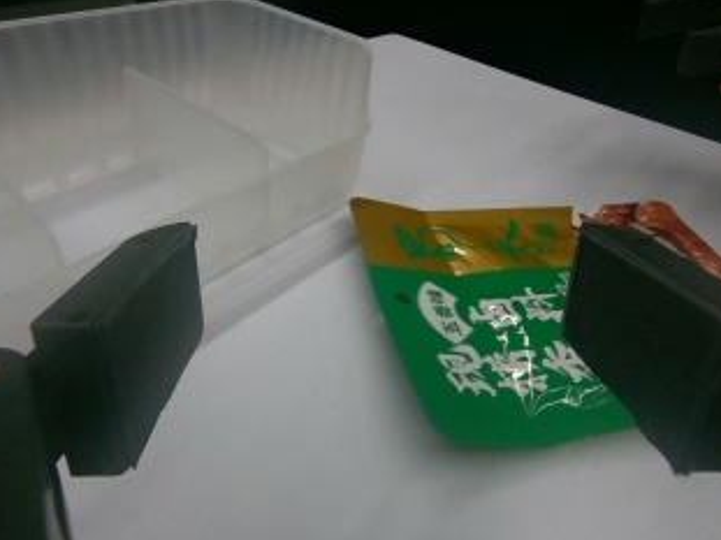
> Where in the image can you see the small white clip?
I don't see a small white clip.
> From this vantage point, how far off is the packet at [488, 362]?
The distance between the camera and the packet at [488, 362] comes out to 224 mm.
